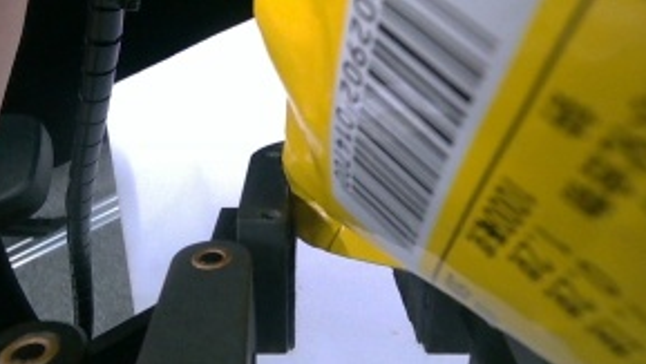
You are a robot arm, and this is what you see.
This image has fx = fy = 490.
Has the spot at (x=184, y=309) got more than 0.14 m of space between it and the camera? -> Nope.
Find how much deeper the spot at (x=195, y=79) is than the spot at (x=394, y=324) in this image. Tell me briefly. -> Just about 0.154 m.
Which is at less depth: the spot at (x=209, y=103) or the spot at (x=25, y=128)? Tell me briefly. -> the spot at (x=25, y=128)
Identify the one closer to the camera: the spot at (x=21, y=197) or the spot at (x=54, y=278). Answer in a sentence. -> Pretty sure it's the spot at (x=21, y=197).
